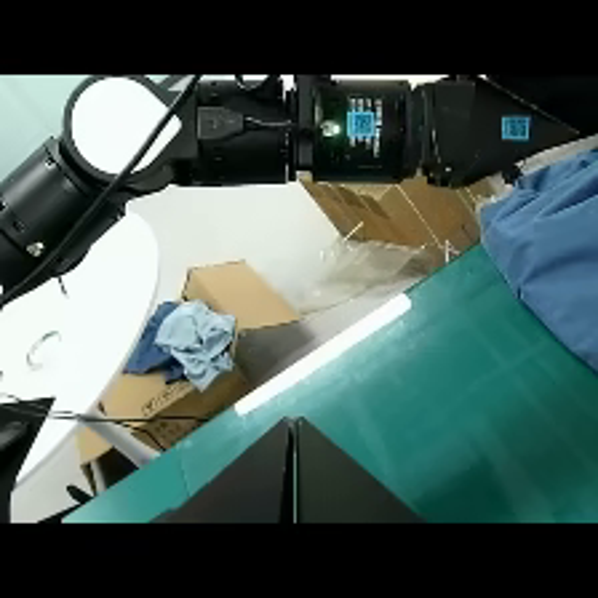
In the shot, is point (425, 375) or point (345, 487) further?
point (425, 375)

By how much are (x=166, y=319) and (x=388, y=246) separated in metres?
0.746

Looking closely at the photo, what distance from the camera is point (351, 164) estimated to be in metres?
0.360

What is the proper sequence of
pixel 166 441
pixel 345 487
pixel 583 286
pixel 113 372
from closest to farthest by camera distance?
pixel 345 487 < pixel 583 286 < pixel 113 372 < pixel 166 441

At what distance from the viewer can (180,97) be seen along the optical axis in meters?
0.335

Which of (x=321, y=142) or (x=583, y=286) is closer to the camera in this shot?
(x=321, y=142)

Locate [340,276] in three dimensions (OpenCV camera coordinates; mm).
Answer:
(266, -184, 2019)

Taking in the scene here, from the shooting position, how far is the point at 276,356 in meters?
1.913

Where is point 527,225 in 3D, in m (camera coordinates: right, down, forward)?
(0.270, -0.108, 0.618)

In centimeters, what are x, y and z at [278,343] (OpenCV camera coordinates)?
(6.0, 3.4, 190.3)

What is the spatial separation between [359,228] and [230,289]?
46.7 cm

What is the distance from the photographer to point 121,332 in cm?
106.4

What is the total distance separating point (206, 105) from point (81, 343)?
2.752 feet

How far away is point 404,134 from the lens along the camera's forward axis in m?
0.350

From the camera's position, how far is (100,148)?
1.112 feet

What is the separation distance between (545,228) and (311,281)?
1.489m

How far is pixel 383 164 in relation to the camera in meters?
0.359

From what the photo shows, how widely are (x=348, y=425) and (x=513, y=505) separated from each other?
0.183 meters

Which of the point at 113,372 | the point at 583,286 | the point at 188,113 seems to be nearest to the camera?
the point at 188,113

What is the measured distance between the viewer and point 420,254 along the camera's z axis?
1.839 meters

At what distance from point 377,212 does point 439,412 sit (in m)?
1.261

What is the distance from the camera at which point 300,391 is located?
71.5 centimetres
